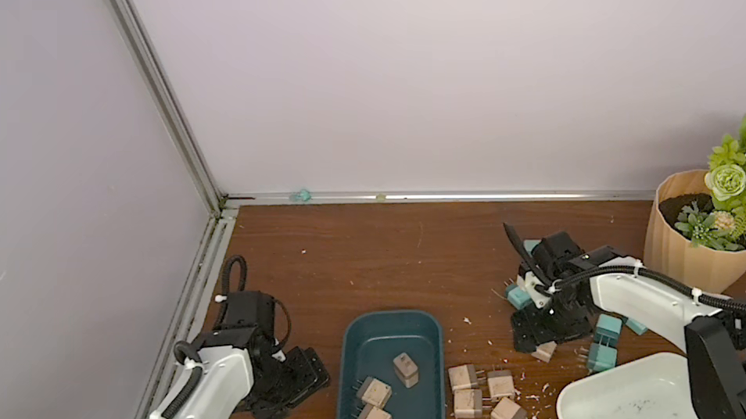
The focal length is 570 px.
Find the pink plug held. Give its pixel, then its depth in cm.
(374, 390), 91.6 cm
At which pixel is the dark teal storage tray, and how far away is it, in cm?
(372, 341), 99.5 cm
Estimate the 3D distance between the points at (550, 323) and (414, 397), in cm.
25.9
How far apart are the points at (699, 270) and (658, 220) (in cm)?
10.5
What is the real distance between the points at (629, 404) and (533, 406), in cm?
15.6
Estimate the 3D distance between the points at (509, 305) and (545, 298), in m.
0.166
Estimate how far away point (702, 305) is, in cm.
58.8
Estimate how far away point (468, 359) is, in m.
0.987
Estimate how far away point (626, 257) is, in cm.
73.0
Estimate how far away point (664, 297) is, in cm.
62.6
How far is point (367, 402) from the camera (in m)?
0.914
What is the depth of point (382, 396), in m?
0.912
